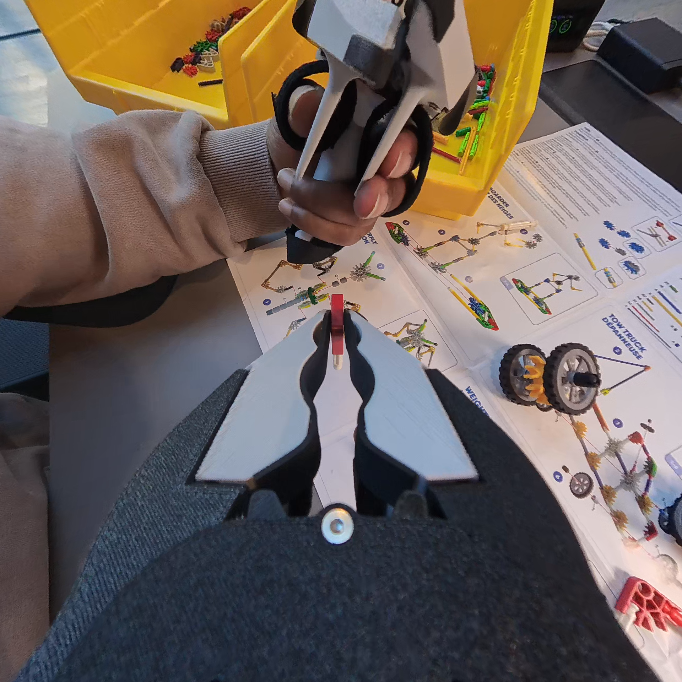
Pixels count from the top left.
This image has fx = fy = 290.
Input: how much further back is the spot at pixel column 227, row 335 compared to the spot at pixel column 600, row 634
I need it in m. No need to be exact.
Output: roughly 0.20 m
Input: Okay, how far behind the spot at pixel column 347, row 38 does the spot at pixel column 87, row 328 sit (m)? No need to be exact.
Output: roughly 0.17 m
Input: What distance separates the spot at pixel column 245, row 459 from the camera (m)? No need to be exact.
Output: roughly 0.07 m
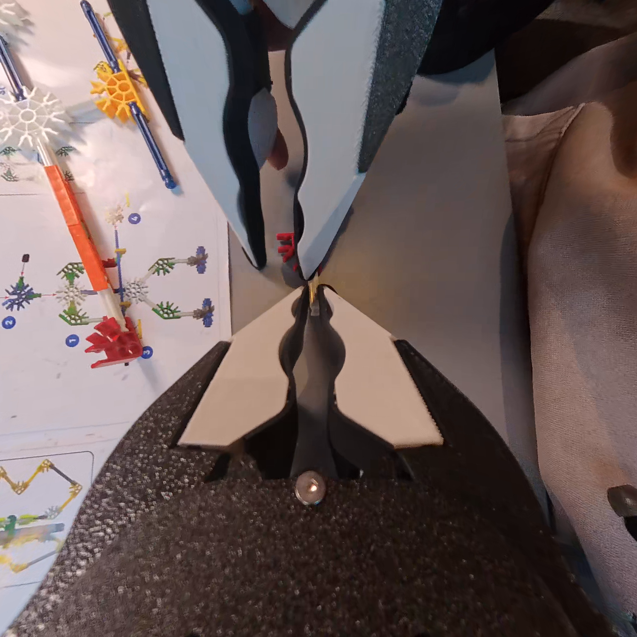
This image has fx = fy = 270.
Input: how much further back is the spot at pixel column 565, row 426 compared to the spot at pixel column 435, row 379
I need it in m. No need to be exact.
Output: roughly 0.04 m
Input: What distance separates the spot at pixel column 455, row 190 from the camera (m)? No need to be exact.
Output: roughly 0.17 m
